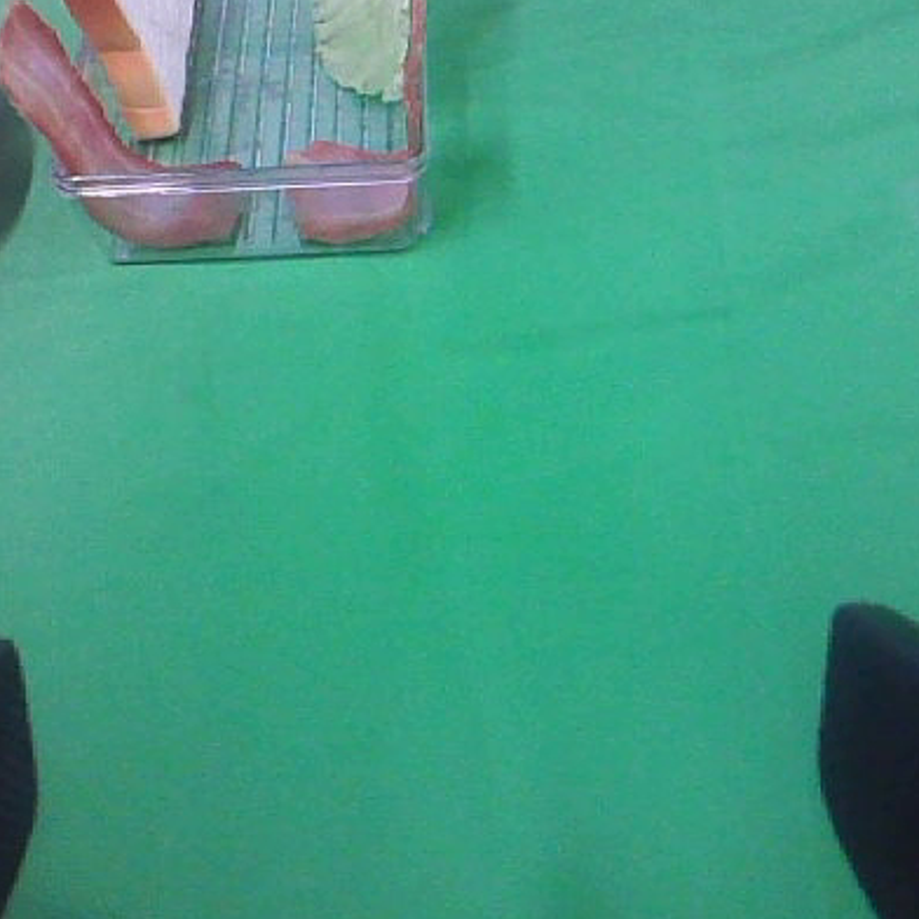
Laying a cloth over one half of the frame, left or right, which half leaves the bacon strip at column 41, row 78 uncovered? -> right
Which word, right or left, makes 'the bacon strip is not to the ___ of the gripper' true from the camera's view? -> right
